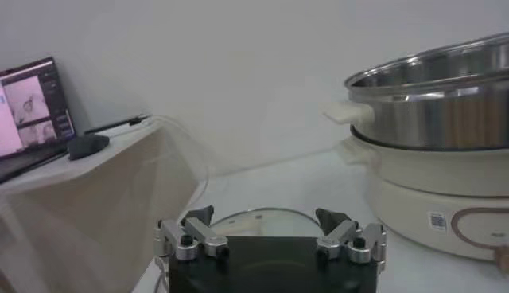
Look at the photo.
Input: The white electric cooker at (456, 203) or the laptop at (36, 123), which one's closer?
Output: It looks like the white electric cooker is nearer.
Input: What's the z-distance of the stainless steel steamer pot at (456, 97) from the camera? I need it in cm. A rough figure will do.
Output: It's roughly 24cm from the lens.
